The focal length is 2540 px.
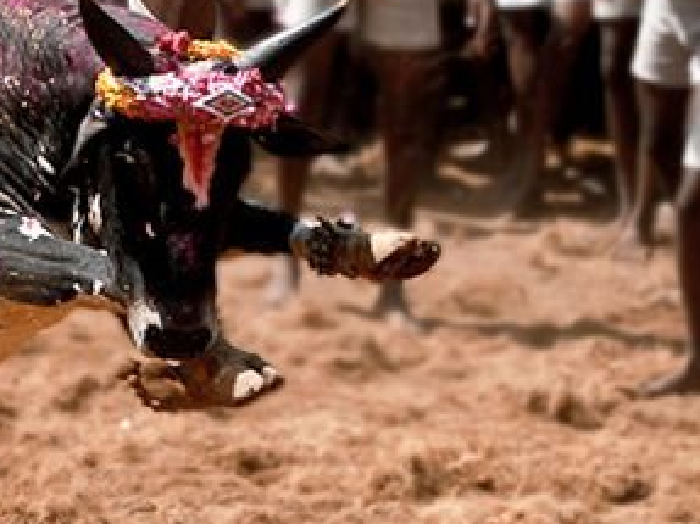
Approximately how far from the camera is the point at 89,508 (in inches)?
295

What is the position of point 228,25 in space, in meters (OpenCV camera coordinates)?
(-0.52, -1.01, 10.81)

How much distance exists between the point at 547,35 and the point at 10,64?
6951 millimetres

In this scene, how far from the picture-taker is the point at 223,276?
1073cm

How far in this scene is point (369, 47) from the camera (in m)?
10.2

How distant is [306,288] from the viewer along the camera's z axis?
10402 mm

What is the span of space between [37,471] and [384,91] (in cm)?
295

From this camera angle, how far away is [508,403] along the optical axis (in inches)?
352

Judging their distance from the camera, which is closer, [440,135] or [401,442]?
[401,442]

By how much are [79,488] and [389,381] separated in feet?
6.04

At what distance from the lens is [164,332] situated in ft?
14.6

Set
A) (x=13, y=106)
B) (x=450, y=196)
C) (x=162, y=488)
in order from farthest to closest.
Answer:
(x=450, y=196), (x=162, y=488), (x=13, y=106)

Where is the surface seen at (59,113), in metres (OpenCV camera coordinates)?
(-0.55, -0.28, 4.79)

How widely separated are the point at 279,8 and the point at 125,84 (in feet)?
20.6

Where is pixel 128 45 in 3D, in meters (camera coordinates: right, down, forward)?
(-0.39, -0.38, 4.47)

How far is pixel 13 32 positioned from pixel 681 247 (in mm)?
4481

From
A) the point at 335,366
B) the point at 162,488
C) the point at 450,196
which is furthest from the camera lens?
the point at 450,196

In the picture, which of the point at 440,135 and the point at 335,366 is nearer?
the point at 335,366

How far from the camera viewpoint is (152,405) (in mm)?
4470

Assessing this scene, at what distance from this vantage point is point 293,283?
10.2 metres

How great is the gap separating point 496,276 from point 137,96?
624 centimetres

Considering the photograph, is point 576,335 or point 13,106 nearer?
point 13,106

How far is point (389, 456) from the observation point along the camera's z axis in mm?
8131
